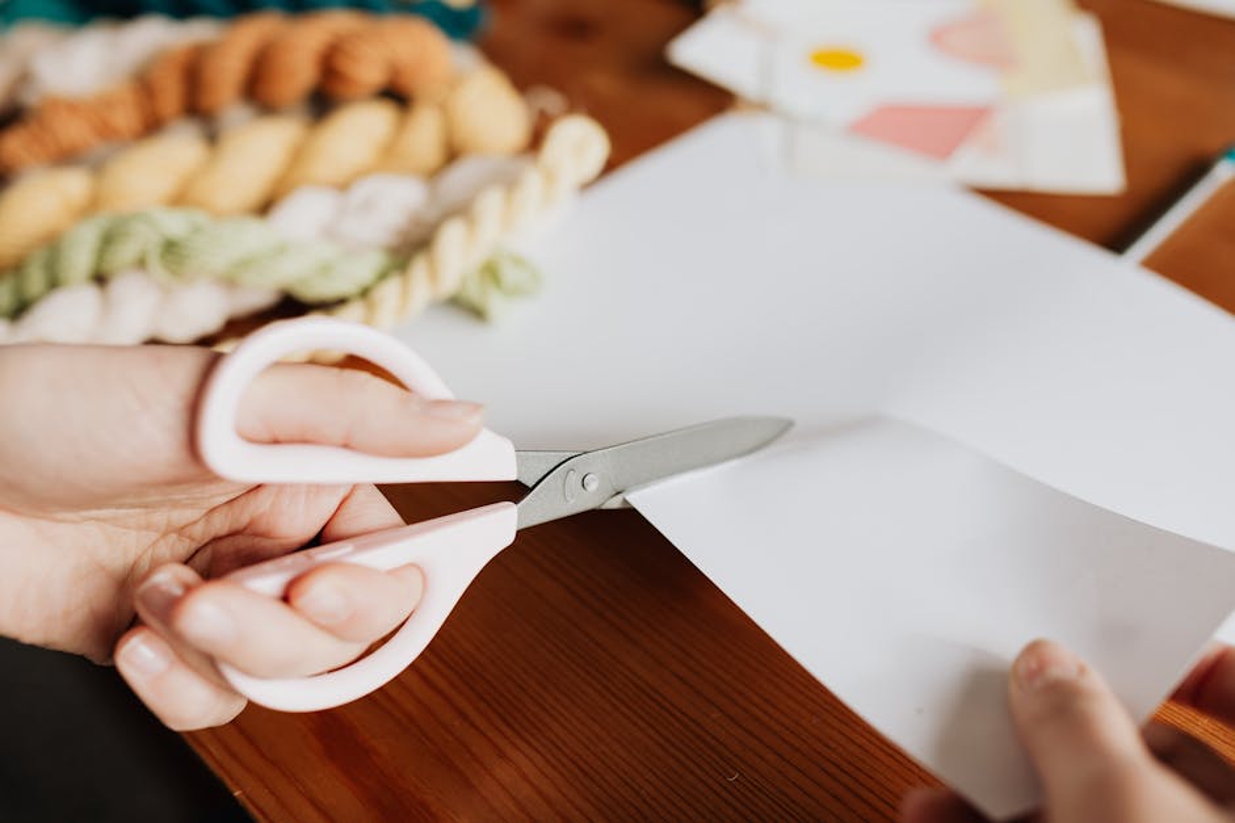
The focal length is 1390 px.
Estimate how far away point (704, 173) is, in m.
0.55
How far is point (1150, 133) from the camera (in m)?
0.56
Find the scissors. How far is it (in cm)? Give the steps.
Pixel: (427, 538)
Edge pixels: (222, 475), (789, 423)
Size in the image = sqrt((789 - 222)^2 + (475 - 423)^2) = 569 px
Real size: about 15.6 cm
Depth = focal length * real size / size in the image = 1390 * 15.6 / 569 = 38.1 cm
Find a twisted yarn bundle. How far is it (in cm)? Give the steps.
Pixel: (486, 225)
Edge pixels: (362, 322), (604, 130)
Size in the image = sqrt((604 - 362)^2 + (322 - 130)^2) = 309 px
Real size: about 10.7 cm
Depth = focal length * real size / size in the image = 1390 * 10.7 / 309 = 48.1 cm
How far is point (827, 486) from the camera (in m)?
0.42
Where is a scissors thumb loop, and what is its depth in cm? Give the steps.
Pixel: (330, 457)
Edge pixels: (204, 394), (513, 446)
Size in the image = sqrt((513 - 204)^2 + (446 - 394)^2) = 313 px
Real size: about 8.4 cm
Depth = focal length * real size / size in the image = 1390 * 8.4 / 313 = 37.3 cm
